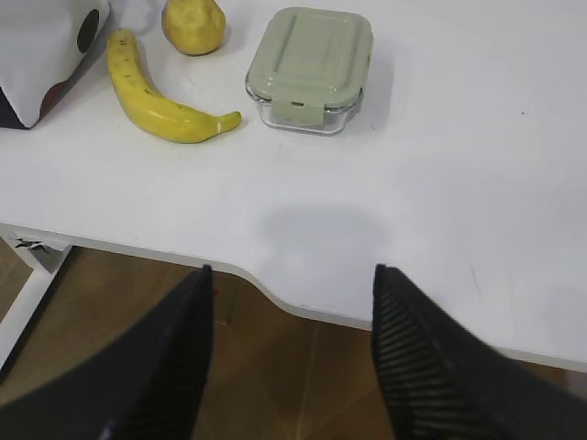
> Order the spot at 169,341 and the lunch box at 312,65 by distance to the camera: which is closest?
the spot at 169,341
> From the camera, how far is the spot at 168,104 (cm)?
41.6 centimeters
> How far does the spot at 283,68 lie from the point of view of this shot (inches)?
16.1 inches
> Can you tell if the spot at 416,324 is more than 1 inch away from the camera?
yes
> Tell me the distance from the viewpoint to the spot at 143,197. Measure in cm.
39.8 centimeters
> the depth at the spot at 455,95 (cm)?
47.6 centimeters
